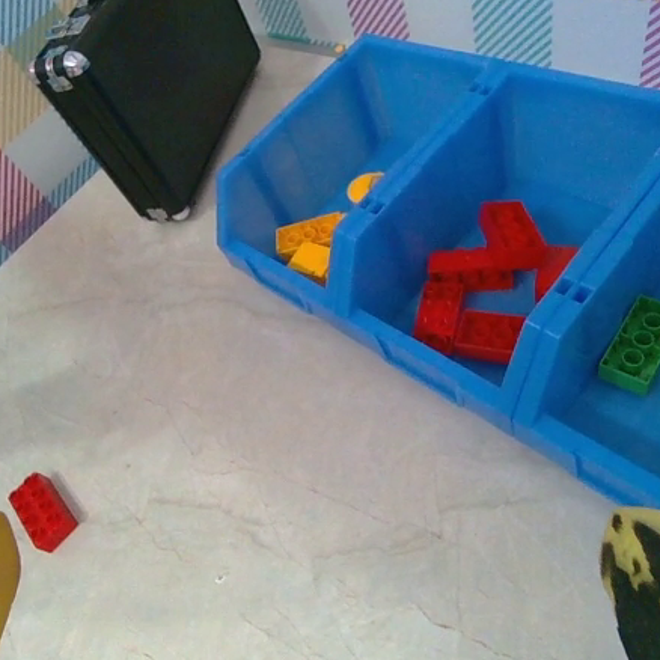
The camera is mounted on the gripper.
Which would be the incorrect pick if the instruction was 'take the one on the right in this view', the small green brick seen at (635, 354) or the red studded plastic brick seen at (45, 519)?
the red studded plastic brick
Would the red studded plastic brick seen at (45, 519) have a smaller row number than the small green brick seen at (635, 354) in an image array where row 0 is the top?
no
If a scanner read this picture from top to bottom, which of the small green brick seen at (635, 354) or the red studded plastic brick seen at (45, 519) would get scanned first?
the small green brick
